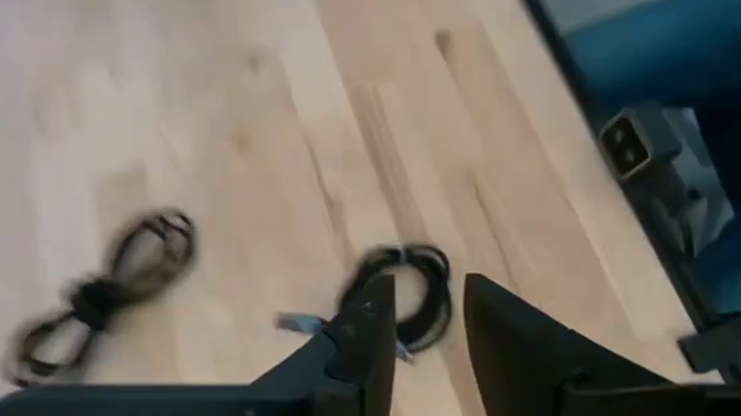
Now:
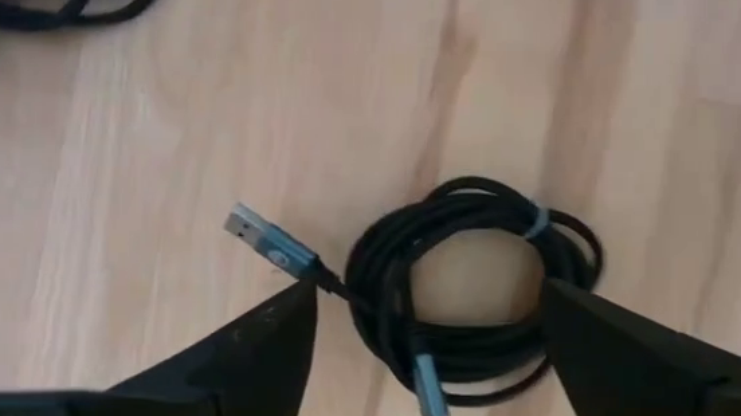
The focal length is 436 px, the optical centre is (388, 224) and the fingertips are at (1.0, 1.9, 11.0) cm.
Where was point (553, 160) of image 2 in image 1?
[401, 228]
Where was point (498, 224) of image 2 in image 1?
[392, 263]
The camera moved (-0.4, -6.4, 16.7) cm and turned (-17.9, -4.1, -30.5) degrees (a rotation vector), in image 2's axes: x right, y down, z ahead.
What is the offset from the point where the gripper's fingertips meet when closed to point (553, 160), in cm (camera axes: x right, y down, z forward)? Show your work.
Same point in image 1: (401, 228)
Lens distortion: small
With the camera's turn undone = (401, 228) rotated by (17.9, 4.1, 30.5) degrees = (465, 109)
Shift in x = 465 − 553 = -88 px
Pixels from centre = 465 − 388 = 77 px
Depth = (focal length × move right − pixels from centre × move ahead) ÷ shift = (436 × (-0.4) − 77 × 16.7) ÷ (-88) = (-174.4 − 1285.9) ÷ (-88) = -1460.3 ÷ (-88) = 16.6 cm
Right of the camera = (x − centre x) × depth ÷ focal length = (553 − 388) × 16.6 ÷ 436 = 6.3 cm
Down from the camera = (y − centre y) × depth ÷ focal length = (160 − 224) × 16.6 ÷ 436 = -2.4 cm
From the fingertips = (right, down, depth) − fingertips = (6.3, -2.4, 16.6) − (1.0, 1.9, 11.0) = (5.3, -4.3, 5.6) cm
Would closing now pinch that exact spot? no
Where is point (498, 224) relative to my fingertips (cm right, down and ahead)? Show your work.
Same point in image 1: (392, 263)
Lens distortion: small
With the camera's turn undone = (392, 263) rotated by (17.9, 4.1, 30.5) degrees = (438, 136)
Shift in y = 136 − 224 = -88 px
Pixels from centre = 136 − 224 = -88 px
Depth = (focal length × move down − pixels from centre × move ahead) ÷ shift = (436 × (-6.4) − (-88) × 16.7) ÷ (-88) = (-2790.4 − (-1469.6)) ÷ (-88) = -1320.8 ÷ (-88) = 15.0 cm
Right of the camera = (x − centre x) × depth ÷ focal length = (498 − 388) × 15.0 ÷ 436 = 3.8 cm
Down from the camera = (y − centre y) × depth ÷ focal length = (224 − 224) × 15.0 ÷ 436 = 0.0 cm
From the fingertips = (right, down, depth) − fingertips = (3.8, 0.0, 15.0) − (1.0, 1.9, 11.0) = (2.8, -1.9, 4.0) cm
Would closing now pinch that exact spot? no
